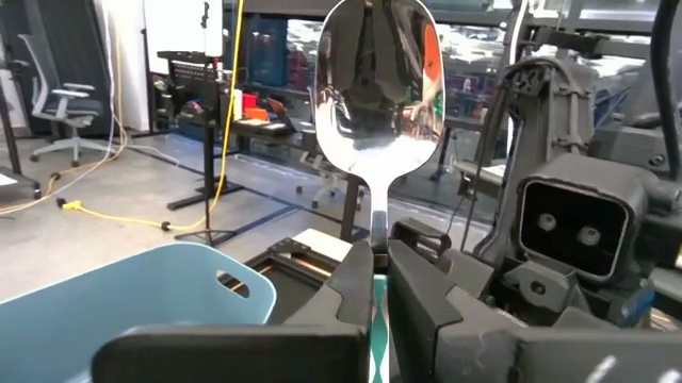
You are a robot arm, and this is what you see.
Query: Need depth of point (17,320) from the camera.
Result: around 0.316m
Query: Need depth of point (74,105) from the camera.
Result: around 3.357m
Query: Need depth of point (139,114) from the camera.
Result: around 4.677m
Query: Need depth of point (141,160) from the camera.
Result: around 3.841m
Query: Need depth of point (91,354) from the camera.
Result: around 0.380m
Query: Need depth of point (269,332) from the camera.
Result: around 0.035m
